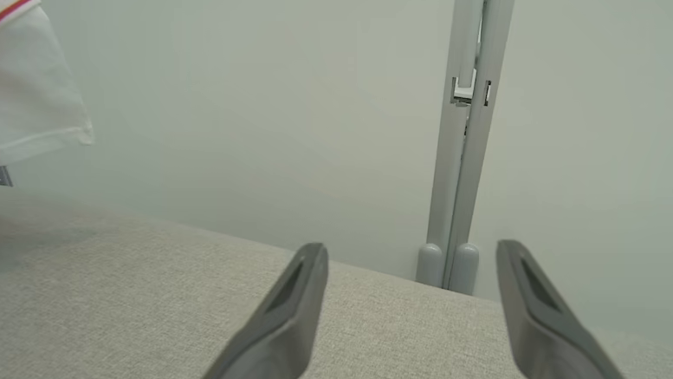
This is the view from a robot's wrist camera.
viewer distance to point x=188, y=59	27.9 inches
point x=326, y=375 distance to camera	10.4 inches
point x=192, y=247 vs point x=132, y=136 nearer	point x=192, y=247
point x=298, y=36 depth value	24.6 inches
